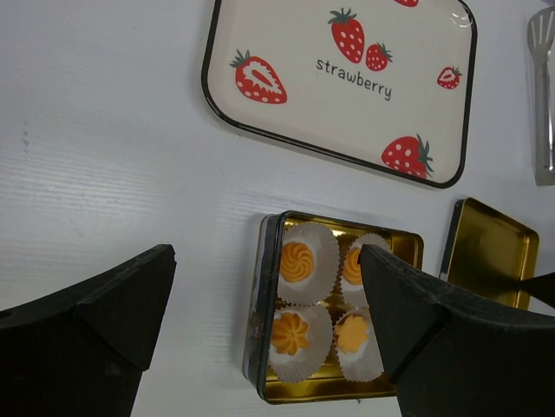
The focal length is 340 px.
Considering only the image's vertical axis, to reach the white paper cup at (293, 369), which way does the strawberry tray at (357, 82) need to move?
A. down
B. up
A
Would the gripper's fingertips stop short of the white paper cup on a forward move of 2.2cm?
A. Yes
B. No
B
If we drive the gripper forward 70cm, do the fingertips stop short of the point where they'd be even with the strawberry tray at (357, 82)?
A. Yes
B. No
B
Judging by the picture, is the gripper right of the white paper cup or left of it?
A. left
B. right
A
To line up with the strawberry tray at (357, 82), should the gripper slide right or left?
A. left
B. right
B
